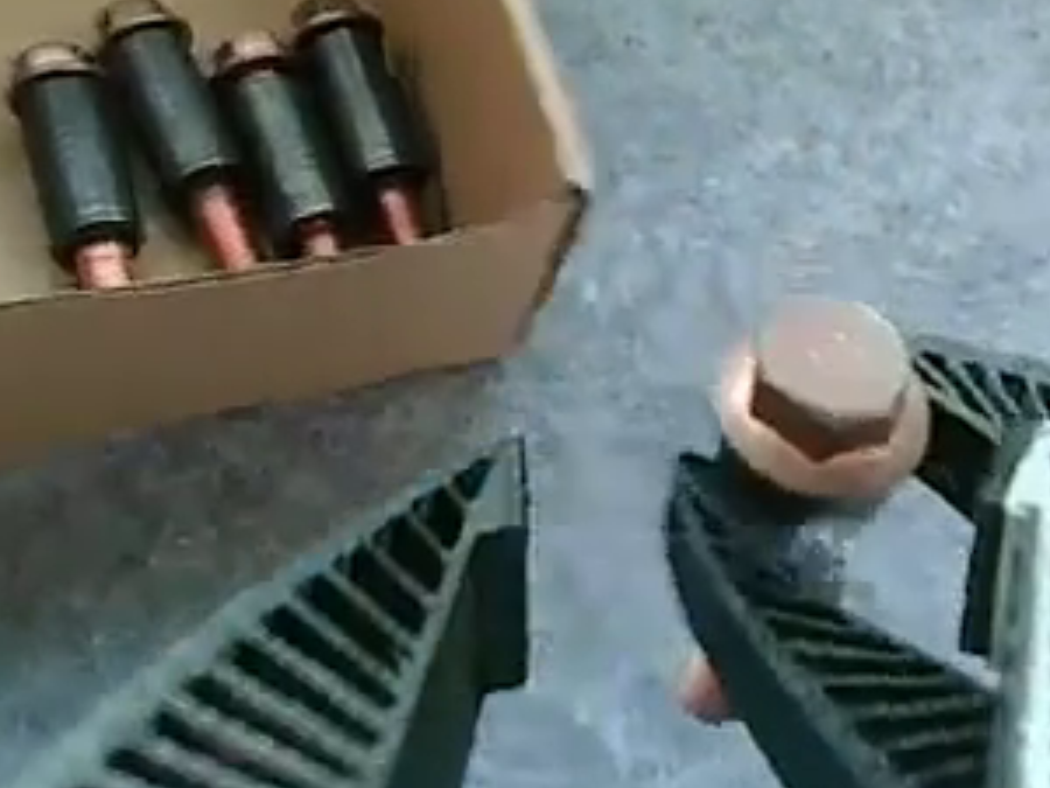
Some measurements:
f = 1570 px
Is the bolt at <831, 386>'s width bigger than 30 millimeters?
nope
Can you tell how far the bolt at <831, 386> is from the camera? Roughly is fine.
about 14 centimeters
